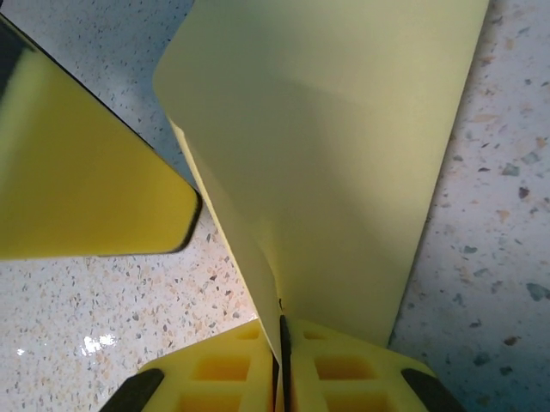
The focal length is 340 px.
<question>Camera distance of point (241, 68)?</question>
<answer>Approximately 13.4 cm.</answer>
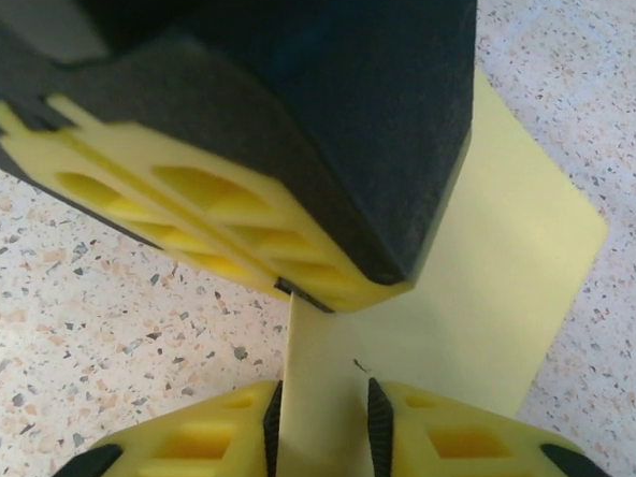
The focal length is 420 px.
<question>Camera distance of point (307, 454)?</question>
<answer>Approximately 8.3 cm.</answer>
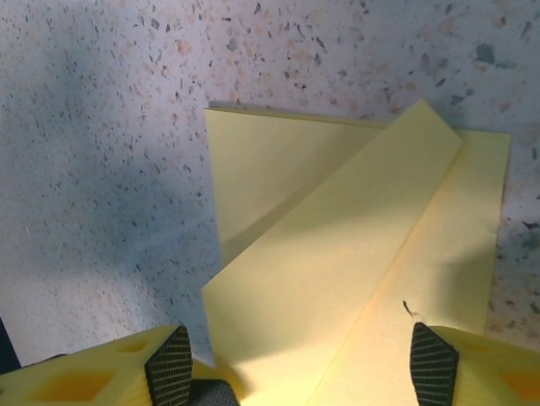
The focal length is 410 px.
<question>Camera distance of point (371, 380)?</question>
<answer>Approximately 12.2 cm.</answer>
